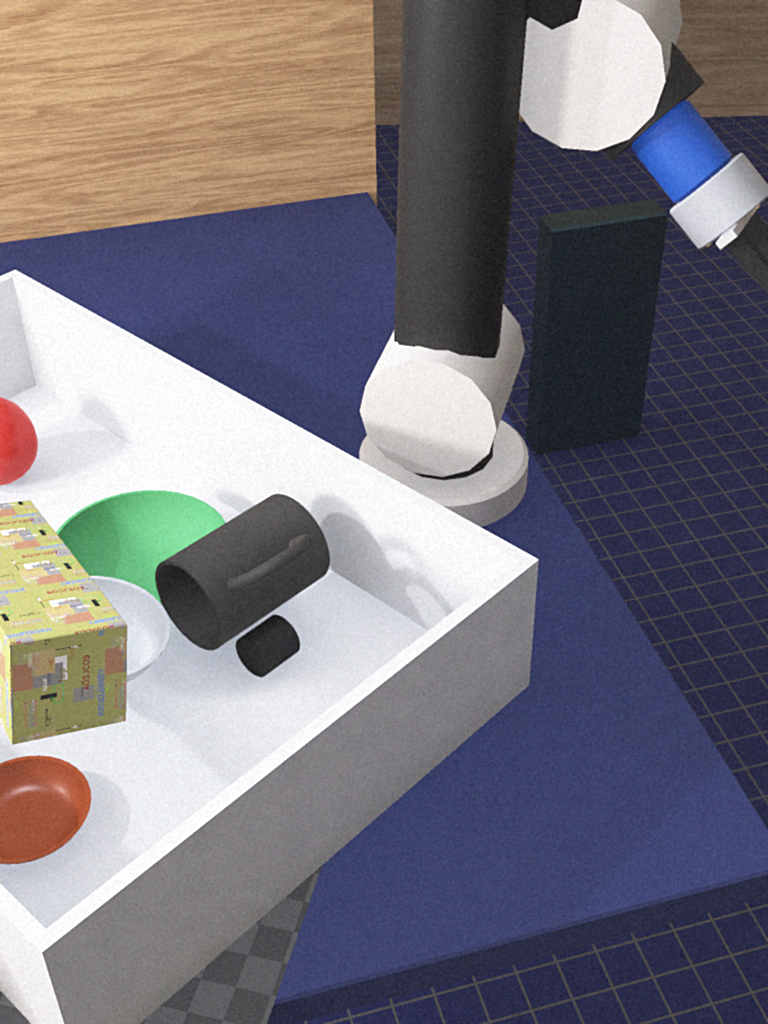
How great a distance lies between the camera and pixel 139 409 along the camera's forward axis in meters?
1.149

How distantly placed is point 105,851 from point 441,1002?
0.790 metres

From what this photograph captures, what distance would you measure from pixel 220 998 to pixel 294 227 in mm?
971

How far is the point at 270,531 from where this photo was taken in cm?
94.7

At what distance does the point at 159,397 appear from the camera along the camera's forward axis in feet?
3.657

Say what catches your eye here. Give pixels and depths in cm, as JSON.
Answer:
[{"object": "cylinder", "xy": [267, 645], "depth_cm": 94.8}, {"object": "mug", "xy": [242, 571], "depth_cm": 92.3}]

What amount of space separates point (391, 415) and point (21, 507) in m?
0.297

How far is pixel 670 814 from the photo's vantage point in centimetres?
86.7

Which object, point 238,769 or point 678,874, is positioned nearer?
point 678,874

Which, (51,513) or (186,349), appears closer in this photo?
(51,513)

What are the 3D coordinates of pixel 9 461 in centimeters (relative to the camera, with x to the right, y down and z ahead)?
(-31.3, -4.2, 110.7)

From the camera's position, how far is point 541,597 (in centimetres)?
103.1

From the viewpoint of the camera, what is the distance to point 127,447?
1188 millimetres

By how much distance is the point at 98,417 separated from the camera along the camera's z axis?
121.0 cm

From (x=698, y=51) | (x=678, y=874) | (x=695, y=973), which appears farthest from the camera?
(x=698, y=51)

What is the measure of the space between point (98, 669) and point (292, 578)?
0.692ft

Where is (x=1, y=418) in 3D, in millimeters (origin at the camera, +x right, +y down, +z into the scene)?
(-318, -78, 1103)

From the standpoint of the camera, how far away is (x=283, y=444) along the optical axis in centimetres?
101.6
